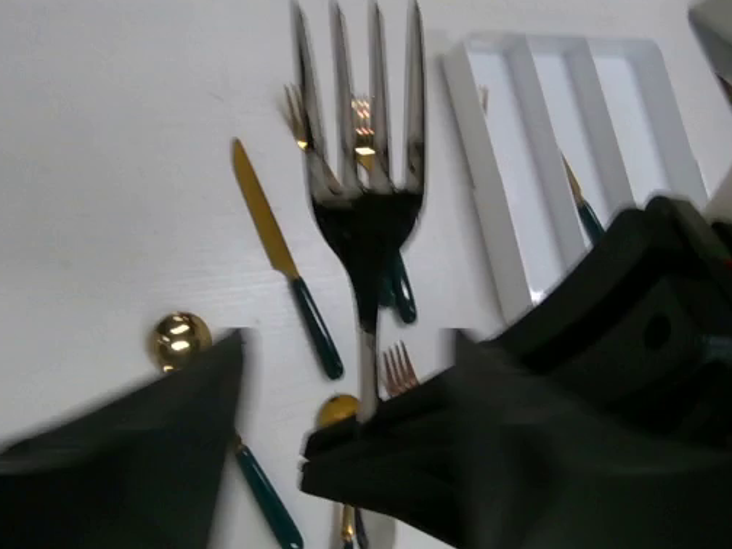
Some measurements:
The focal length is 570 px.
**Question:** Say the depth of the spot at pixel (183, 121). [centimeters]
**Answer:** Roughly 42.1 centimeters.

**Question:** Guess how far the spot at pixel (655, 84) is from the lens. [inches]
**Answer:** Roughly 24.4 inches.

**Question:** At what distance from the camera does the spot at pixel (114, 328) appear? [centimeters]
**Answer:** Roughly 37.4 centimeters.

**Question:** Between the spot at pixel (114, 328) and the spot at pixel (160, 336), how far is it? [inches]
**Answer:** Roughly 1.2 inches.

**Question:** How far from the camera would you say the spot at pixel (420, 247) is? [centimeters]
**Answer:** Roughly 48.1 centimeters.

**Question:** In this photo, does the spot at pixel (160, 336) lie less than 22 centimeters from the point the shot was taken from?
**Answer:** No.

